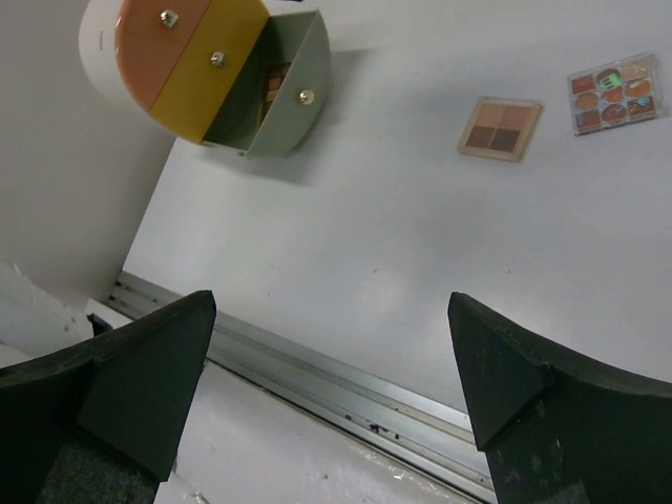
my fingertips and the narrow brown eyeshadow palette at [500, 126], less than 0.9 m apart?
Yes
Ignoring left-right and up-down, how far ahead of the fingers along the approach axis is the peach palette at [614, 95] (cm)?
Still 27.8 cm.
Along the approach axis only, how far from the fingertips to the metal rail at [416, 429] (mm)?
Close to 41 mm.
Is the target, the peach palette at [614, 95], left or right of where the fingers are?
My answer: right.
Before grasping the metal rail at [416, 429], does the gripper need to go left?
No
